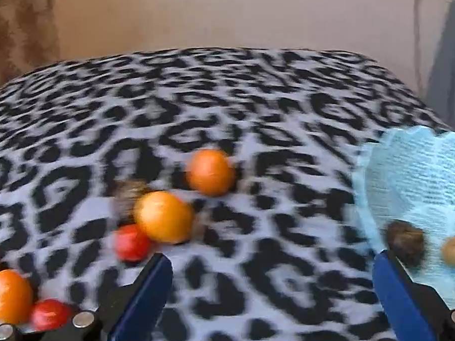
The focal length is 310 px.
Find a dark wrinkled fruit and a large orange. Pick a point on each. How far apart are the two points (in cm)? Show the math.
Dark wrinkled fruit: pixel (405, 239), depth ≈ 21.4 cm
Large orange: pixel (209, 173), depth ≈ 24.9 cm
Offset across the image ≈ 15.9 cm
Depth offset = 24.9 − 21.4 = 3.5 cm
Distance = √(offset across the image² + depth offset²) = √(15.9² + 3.5²) = 16.3 cm
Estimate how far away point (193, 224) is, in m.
0.24
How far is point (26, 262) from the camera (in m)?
0.19
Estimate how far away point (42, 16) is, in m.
0.84
